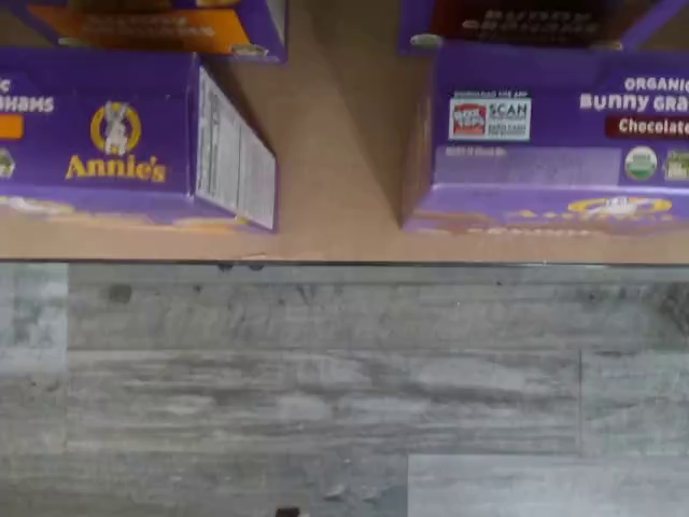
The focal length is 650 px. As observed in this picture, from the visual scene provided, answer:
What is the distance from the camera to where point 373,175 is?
1.329 feet

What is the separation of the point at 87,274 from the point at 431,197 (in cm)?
33.6

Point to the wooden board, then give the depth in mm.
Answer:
(335,162), 405 mm

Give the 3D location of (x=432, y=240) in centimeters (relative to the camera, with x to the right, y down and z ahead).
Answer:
(4.9, -1.8, 40.4)

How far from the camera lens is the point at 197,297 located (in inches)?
18.70

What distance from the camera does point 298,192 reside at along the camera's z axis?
40.5cm

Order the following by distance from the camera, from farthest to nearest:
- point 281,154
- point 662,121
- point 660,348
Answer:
point 660,348, point 281,154, point 662,121

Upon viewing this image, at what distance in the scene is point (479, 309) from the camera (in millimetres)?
471

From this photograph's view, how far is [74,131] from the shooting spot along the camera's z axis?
0.21 meters

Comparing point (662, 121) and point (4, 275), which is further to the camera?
point (4, 275)

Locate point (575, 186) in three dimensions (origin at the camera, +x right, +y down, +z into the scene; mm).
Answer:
(69, -26, 203)

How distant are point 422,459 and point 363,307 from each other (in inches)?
4.62

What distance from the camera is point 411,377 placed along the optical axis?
0.47m

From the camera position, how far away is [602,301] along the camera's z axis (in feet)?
1.54

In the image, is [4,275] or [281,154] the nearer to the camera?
[281,154]

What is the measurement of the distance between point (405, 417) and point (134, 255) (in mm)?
219

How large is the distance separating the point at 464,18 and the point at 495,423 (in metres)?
0.28

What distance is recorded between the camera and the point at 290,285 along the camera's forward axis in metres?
0.47
